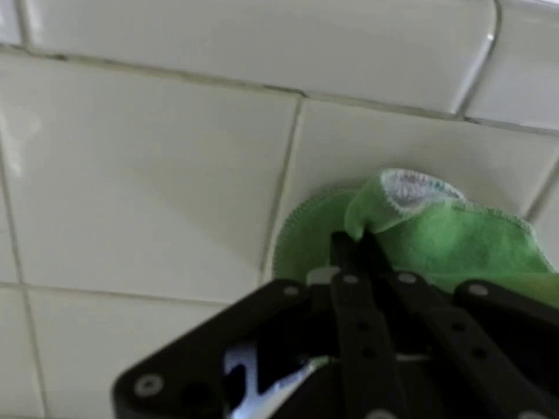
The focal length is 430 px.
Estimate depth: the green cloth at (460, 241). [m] Around 0.167 meters
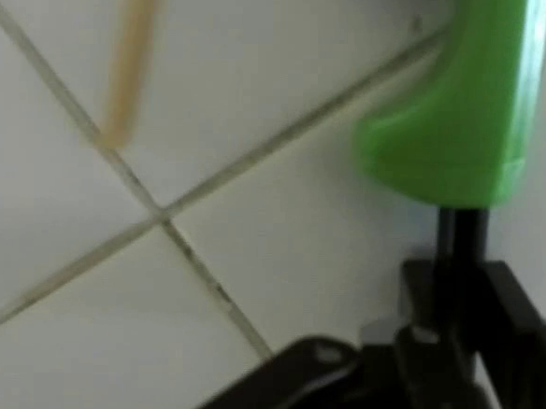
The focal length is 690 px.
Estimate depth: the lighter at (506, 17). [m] Around 0.125 meters
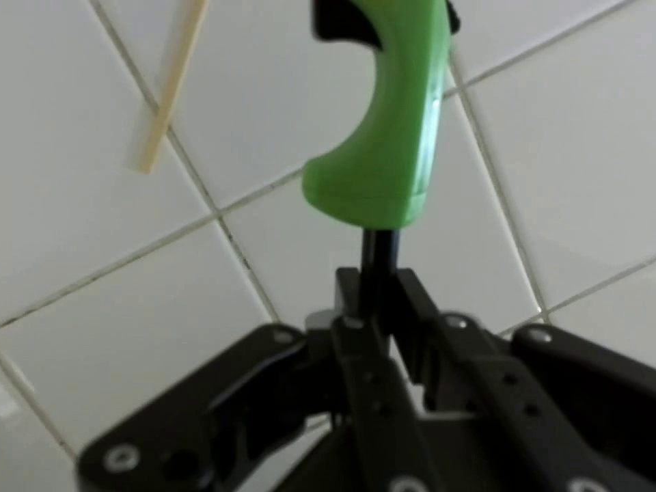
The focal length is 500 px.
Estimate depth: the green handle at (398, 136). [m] Around 0.135 meters
